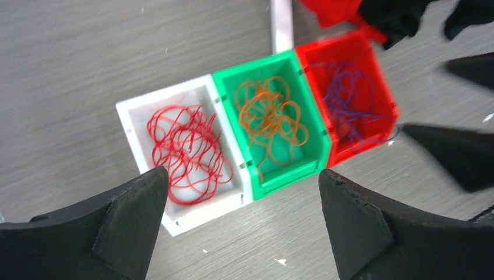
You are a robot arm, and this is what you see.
Input: Looking at the gripper, is the white plastic bin at column 194, row 93 off to its left or its right?
Output: Left!
Input: Ignoring left-right and up-down, how far ahead of the fingers along the gripper's axis is the white plastic bin at column 194, row 93?
Output: Approx. 172 mm.
